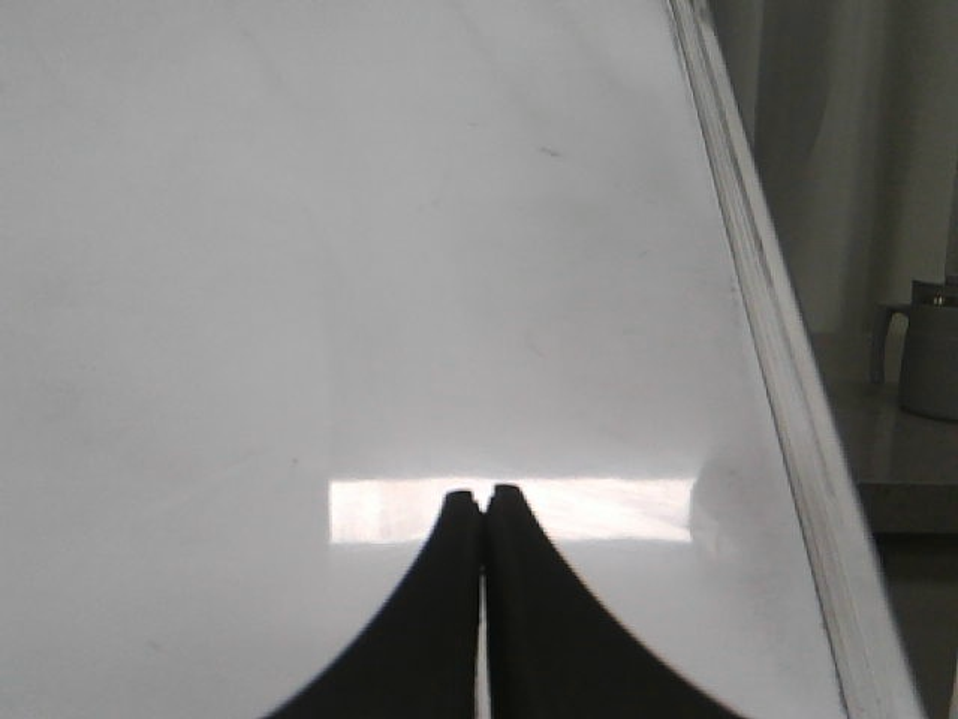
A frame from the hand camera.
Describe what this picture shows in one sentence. A dark gripper is in front of a large, pale, glossy surface with a bright reflection on it, and a grey container with a handle is partly visible in the dim background on the right.
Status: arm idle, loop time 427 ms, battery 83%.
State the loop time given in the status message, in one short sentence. The loop time is 427 ms.
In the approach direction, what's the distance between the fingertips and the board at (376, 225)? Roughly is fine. 21 centimeters
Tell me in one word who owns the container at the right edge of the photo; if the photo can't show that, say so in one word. Unknown
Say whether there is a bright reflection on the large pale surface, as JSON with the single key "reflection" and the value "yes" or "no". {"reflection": "yes"}
